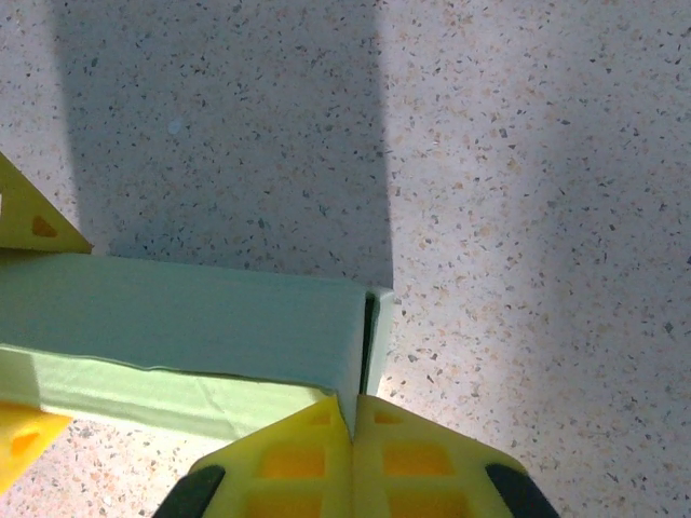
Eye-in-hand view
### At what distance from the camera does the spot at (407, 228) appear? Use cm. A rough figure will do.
Around 20 cm.

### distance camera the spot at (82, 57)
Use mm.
Around 234 mm.

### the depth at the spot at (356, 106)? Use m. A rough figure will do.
Around 0.21 m.

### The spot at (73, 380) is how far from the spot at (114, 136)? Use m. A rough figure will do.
Around 0.17 m.

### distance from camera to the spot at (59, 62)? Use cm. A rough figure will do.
Around 24 cm.

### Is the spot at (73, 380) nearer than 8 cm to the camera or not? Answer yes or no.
No.

